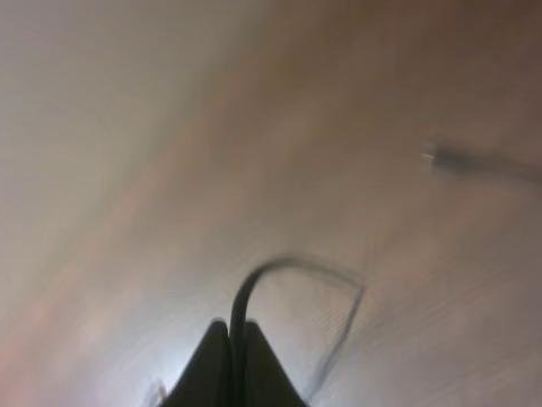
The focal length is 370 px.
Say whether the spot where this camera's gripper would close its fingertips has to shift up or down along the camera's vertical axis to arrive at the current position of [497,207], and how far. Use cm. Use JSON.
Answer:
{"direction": "up", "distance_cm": 3.1}

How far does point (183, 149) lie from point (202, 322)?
0.26 m

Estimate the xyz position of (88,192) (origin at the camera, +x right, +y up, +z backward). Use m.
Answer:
(-0.294, 0.017, -0.564)

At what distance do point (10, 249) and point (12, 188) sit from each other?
13.2cm

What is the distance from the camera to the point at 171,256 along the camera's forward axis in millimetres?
512

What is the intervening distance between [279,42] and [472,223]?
33.2 cm

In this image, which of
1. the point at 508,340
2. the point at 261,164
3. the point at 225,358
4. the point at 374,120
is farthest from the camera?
the point at 261,164

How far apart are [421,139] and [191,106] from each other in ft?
1.11

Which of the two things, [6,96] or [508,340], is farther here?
[6,96]

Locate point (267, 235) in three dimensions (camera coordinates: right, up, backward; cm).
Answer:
(-0.6, -3.8, -43.5)

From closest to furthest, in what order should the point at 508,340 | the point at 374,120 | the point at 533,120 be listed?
the point at 508,340
the point at 533,120
the point at 374,120

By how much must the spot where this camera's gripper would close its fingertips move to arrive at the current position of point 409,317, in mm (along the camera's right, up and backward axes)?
(131, -66, -242)

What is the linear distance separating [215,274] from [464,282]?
0.27m

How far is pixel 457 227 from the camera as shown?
33.5 centimetres

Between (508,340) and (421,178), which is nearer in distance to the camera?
(508,340)

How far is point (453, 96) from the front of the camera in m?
0.36

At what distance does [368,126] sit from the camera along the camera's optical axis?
1.319 ft

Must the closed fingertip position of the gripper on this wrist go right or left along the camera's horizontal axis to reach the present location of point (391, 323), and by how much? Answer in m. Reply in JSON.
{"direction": "right", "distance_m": 0.117}

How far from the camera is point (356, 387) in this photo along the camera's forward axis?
0.34m

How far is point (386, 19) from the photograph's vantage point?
42.1cm

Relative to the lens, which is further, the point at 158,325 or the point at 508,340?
the point at 158,325

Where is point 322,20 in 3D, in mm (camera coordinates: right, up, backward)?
(64, 231, -470)

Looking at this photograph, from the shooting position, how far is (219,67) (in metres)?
0.53

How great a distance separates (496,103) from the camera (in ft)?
1.13

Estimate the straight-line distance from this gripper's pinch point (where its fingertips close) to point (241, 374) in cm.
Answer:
2.4

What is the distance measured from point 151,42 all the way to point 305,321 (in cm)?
38.4

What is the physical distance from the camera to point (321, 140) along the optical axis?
0.43 m
